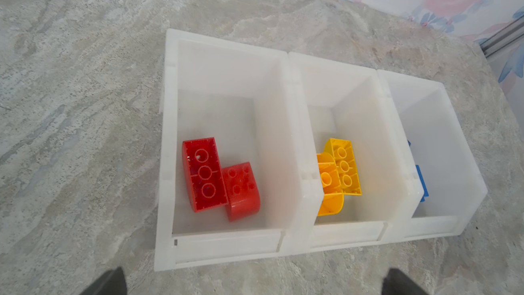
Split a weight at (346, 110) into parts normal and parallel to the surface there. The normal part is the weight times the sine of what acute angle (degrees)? 3
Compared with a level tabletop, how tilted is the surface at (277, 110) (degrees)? 90
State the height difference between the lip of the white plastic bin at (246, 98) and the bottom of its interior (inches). 3.1
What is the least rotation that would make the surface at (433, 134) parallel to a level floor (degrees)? 88
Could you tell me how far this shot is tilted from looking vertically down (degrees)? 32
